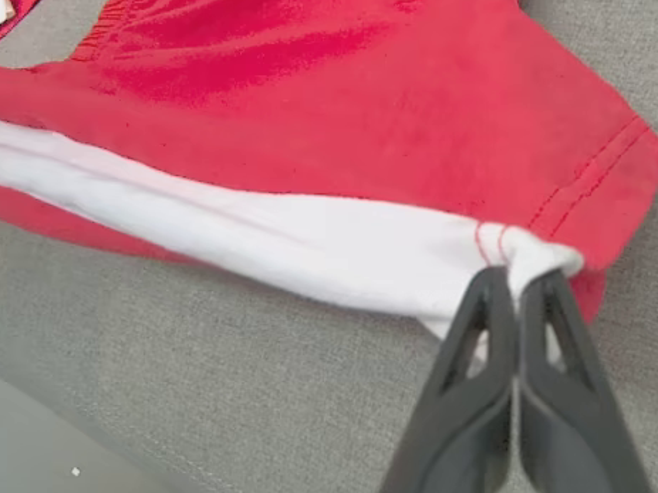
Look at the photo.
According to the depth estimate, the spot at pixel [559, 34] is 26.0 centimeters from the camera.
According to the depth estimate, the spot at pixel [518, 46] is 23.4 centimeters from the camera.
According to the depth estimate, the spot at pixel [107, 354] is 33.2 centimeters from the camera.
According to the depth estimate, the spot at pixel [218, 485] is 27.7 centimeters from the camera.
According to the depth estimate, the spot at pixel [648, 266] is 20.7 centimeters from the camera.
